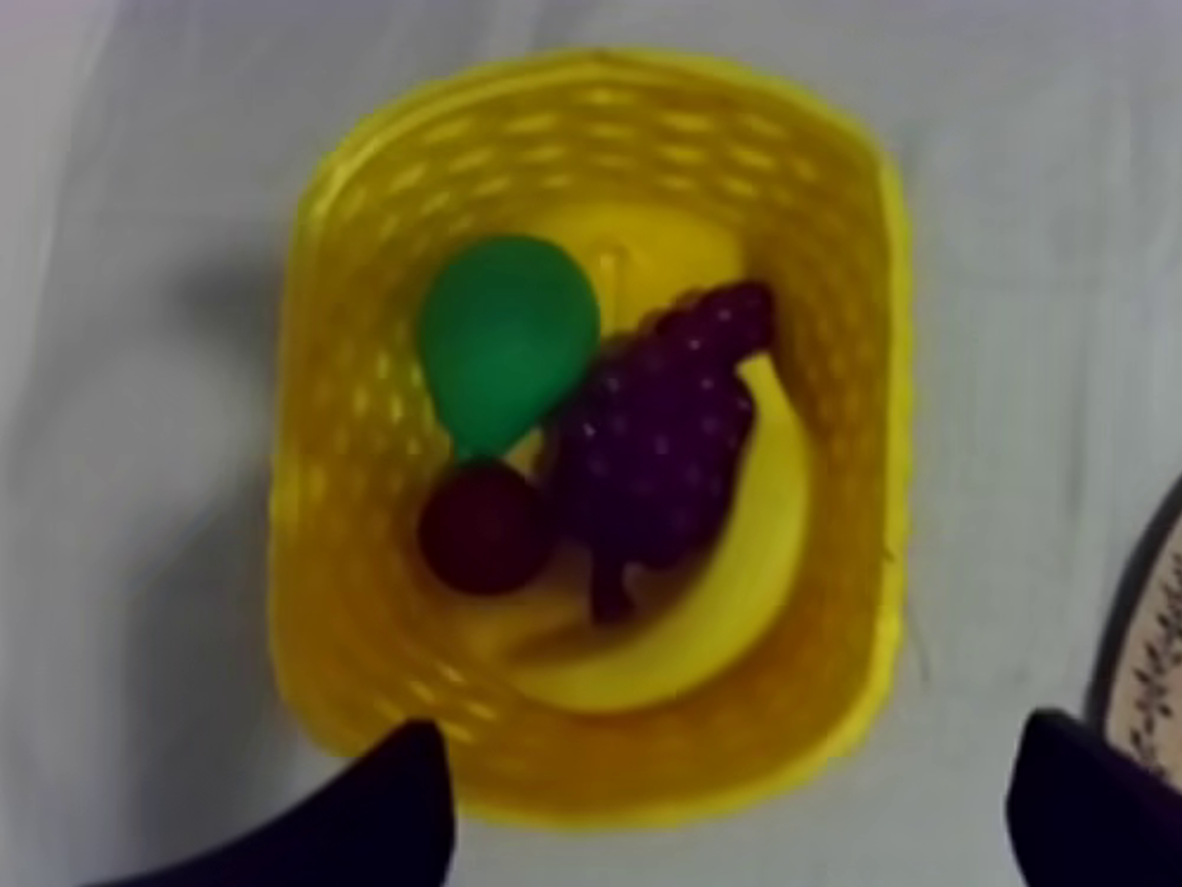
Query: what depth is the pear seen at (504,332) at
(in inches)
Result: It's about 12.0 inches away.
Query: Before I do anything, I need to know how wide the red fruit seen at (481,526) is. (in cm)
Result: Somewhere near 4.9 centimetres.
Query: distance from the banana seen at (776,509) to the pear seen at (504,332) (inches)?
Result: Just about 4.4 inches.
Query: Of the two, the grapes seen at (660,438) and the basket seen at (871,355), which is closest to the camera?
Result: That's the basket.
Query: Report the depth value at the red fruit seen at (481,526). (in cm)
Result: Approximately 32.1 centimetres.
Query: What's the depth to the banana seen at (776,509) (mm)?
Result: The depth is 322 millimetres.
